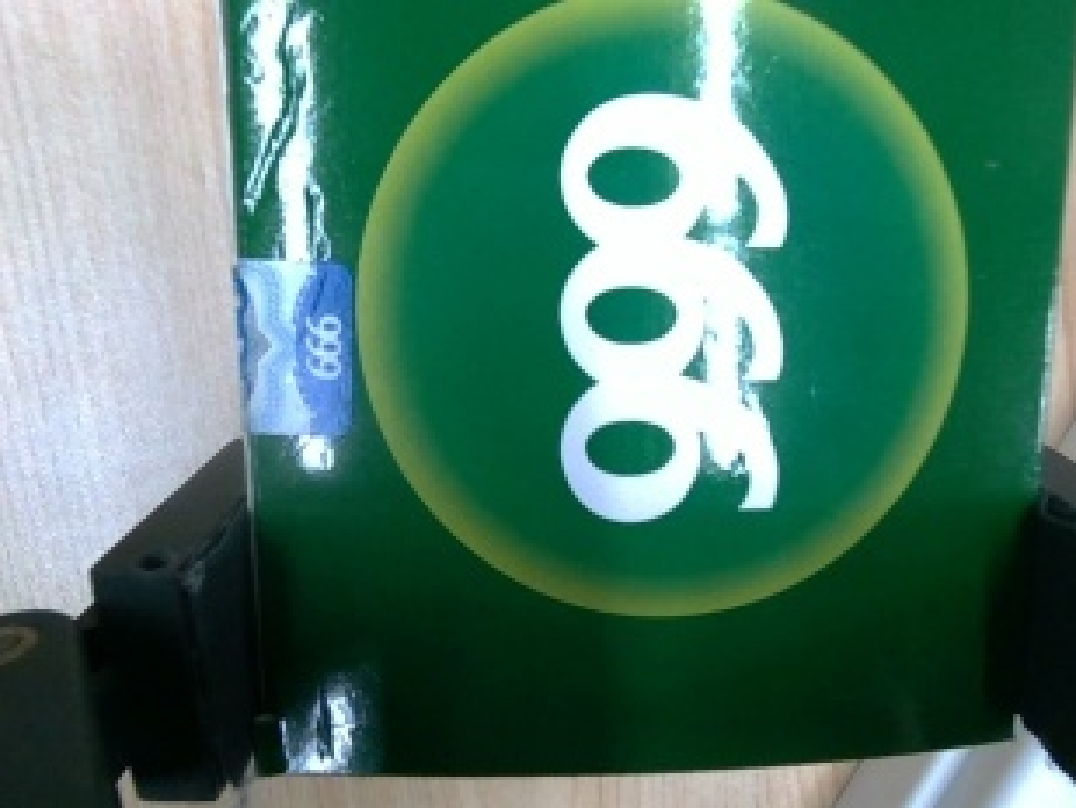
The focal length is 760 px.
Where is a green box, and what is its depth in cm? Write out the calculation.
Location: (649, 231)
Opposite edges: (248, 386), (1042, 386)
Span in the image = 1042 − 248 = 794 px
True span ≈ 6.3 cm
Depth = focal length × true span / span in the image = 760 × 6.3 / 794 = 6.0 cm
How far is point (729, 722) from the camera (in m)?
0.064
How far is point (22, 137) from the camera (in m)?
0.130
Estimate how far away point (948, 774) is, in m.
0.142
